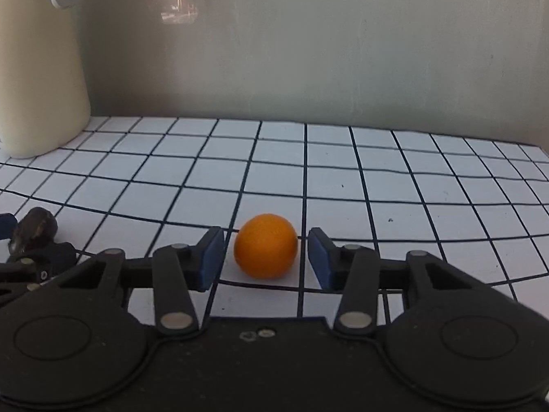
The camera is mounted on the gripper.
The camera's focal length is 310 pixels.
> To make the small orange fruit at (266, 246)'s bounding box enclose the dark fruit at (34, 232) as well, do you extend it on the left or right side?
left
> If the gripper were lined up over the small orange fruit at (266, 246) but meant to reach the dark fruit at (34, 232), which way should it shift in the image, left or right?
left
